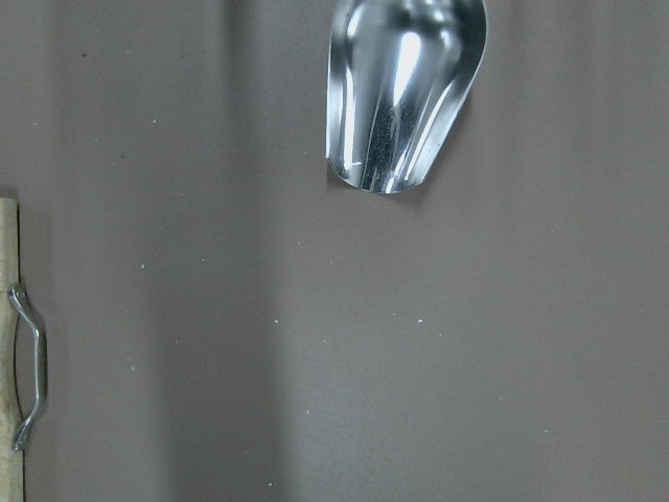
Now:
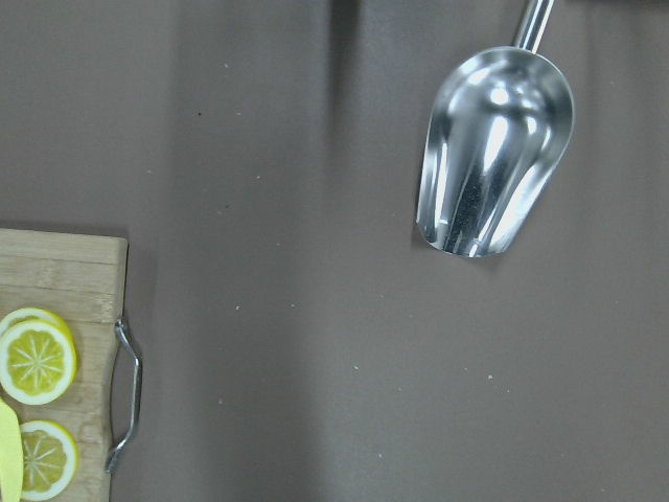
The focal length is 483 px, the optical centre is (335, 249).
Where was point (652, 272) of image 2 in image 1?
[587, 197]
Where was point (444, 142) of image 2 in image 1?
[348, 70]
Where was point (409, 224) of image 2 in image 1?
[323, 161]
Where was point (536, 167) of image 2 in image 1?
[453, 88]
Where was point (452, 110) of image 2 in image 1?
[352, 32]
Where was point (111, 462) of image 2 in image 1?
[18, 439]
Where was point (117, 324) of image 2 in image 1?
[10, 292]
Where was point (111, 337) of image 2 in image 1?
[5, 306]
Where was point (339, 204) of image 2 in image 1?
[245, 145]
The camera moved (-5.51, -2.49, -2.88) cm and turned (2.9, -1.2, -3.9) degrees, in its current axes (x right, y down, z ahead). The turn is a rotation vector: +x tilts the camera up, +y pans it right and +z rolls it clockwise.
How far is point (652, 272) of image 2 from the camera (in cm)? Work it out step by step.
Same point in image 1: (587, 197)
Lens distortion: small
With the camera's turn undone = (587, 197) rotated by (-2.9, 1.2, 3.9) degrees = (601, 239)
Shift in x = 601 − 652 = -51 px
Pixels from centre = 601 − 335 = 266 px
Depth = (focal length × move right − pixels from centre × move ahead) / shift = (483 × (-5.51) − 266 × (-2.88)) / (-51) = (-2661.33 − (-766.08)) / (-51) = -1895.25 / (-51) = 37.2 cm
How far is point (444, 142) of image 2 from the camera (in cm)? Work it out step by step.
Same point in image 1: (348, 70)
Lens distortion: small
With the camera's turn undone = (348, 70) rotated by (-2.9, 1.2, 3.9) degrees = (369, 99)
Shift in x = 369 − 444 = -75 px
Pixels from centre = 369 − 335 = 34 px
Depth = (focal length × move right − pixels from centre × move ahead) / shift = (483 × (-5.51) − 34 × (-2.88)) / (-75) = (-2661.33 − (-97.92)) / (-75) = -2563.41 / (-75) = 34.2 cm
